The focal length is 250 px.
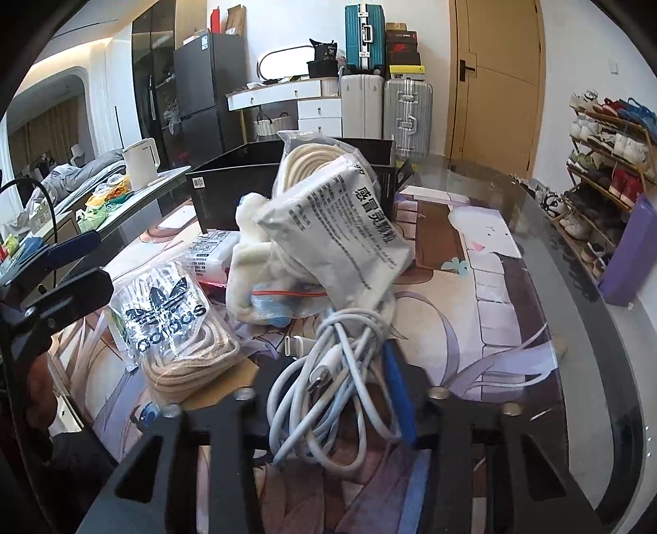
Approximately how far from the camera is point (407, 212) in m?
0.260

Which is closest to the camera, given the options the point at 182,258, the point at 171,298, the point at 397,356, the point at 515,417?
the point at 515,417

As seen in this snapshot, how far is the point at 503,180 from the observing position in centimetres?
41.4

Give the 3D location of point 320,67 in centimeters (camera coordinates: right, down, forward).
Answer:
(-15.2, -161.3, 135.5)

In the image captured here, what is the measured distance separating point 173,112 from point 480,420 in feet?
9.950

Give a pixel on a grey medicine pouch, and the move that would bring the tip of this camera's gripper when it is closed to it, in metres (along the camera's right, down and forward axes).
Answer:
(340,229), offset (-0.001, -0.063, -0.008)

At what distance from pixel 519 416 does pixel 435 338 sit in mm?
80

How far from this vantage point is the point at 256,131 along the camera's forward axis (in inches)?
71.49

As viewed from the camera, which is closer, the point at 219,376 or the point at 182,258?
the point at 219,376

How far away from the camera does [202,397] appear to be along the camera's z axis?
0.110 m

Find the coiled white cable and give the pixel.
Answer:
[328, 382]

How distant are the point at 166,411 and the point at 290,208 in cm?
9.6

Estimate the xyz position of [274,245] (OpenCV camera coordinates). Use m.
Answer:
(-0.037, -0.022, 0.137)

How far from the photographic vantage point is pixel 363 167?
12.3 cm

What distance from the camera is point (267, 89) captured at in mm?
1480

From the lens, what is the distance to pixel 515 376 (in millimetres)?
114

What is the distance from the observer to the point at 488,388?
111 mm

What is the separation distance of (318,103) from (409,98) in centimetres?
67.0

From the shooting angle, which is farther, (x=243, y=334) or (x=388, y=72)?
(x=388, y=72)
